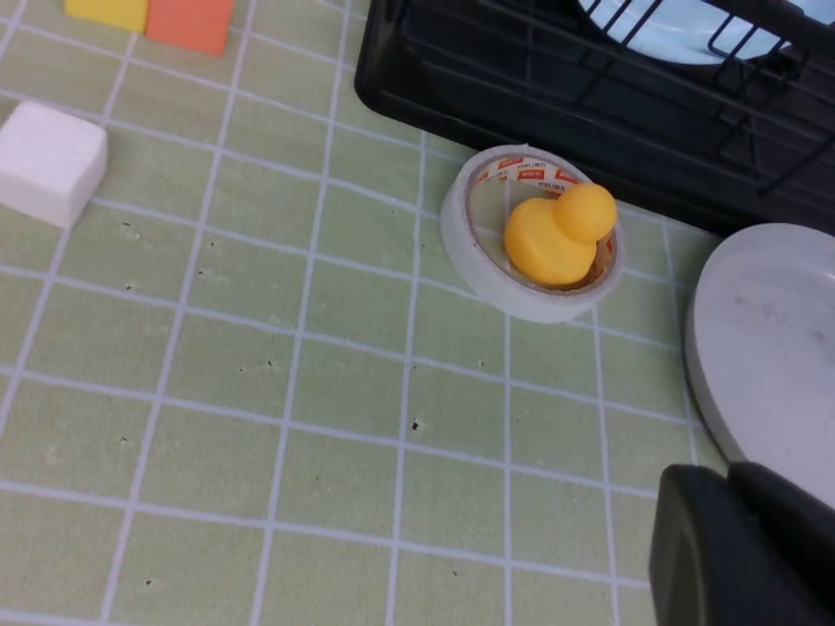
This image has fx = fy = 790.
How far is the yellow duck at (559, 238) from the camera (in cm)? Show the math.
Actual size: about 5.5 cm
Opposite edges: (507, 255), (614, 222)
Size in pixels = sqrt((614 - 507)^2 + (255 - 222)^2) = 112 px
Depth = focal length * actual size / size in pixels = 790 * 5.5 / 112 = 38.8 cm
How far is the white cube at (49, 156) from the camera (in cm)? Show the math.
Actual size: about 4.4 cm
Opposite edges: (28, 214), (65, 114)
Size in pixels = sqrt((65 - 28)^2 + (214 - 114)^2) = 107 px
Depth = focal length * actual size / size in pixels = 790 * 4.4 / 107 = 32.5 cm
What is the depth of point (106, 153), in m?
0.357
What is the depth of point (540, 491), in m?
0.353
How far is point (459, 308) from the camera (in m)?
0.387
